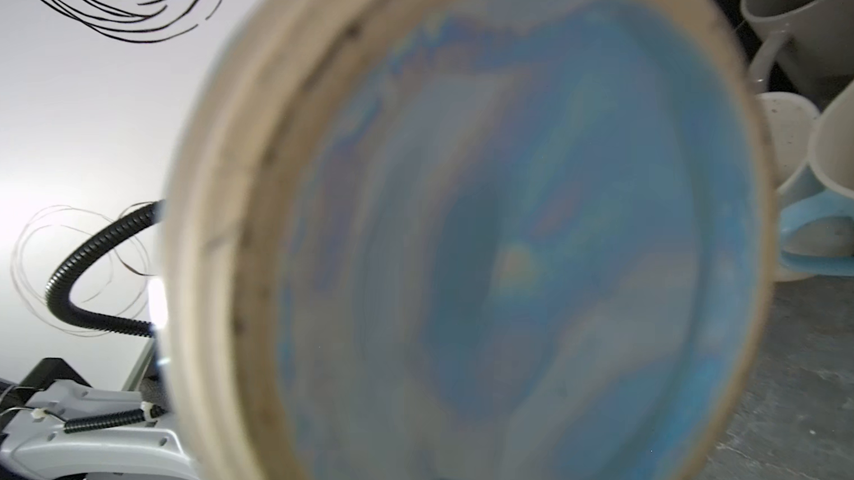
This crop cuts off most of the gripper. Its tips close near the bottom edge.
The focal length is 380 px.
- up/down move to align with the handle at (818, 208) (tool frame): Up: 2.0 cm
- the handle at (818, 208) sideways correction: Right: 19.5 cm
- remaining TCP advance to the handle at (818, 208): 10.9 cm
